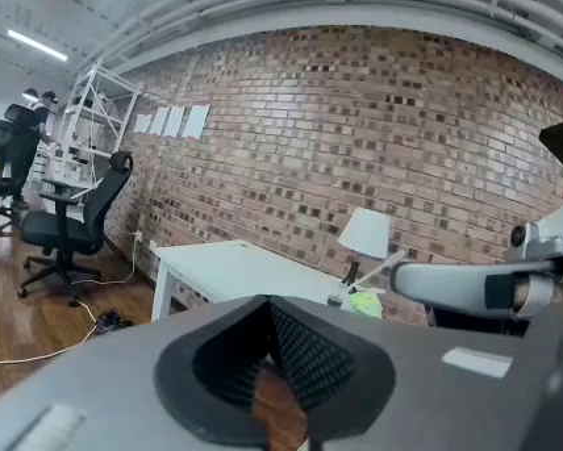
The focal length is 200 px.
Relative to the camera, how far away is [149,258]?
1540mm

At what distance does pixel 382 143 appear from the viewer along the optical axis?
93.4 cm

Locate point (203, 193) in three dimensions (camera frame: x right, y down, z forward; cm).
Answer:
(-55.7, -21.7, 132.8)

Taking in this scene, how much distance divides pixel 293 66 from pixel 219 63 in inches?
29.03

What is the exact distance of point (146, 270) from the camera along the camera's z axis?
155.4 cm

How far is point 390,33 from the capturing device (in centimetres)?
85.8

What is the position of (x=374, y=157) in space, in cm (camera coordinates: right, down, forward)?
(49.1, -34.5, 95.3)

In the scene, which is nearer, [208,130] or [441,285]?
[441,285]

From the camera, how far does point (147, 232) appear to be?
1545 millimetres

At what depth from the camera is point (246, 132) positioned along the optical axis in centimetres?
120.9

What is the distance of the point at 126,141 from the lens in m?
1.768

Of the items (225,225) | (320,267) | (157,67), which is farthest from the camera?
(157,67)

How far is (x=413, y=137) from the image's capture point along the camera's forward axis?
2.873 feet

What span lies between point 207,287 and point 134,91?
8.608 ft

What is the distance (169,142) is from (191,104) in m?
0.394

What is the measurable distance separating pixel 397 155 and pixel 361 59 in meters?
0.670

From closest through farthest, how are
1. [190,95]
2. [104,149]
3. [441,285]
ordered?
[441,285]
[190,95]
[104,149]

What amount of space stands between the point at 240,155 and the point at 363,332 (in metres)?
1.295

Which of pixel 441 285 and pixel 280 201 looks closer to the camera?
pixel 441 285

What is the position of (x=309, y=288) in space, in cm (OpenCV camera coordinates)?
(11.2, 25.1, 78.3)

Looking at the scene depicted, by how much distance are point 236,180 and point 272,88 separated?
68.5 cm

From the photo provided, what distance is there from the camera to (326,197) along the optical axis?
1.042 meters
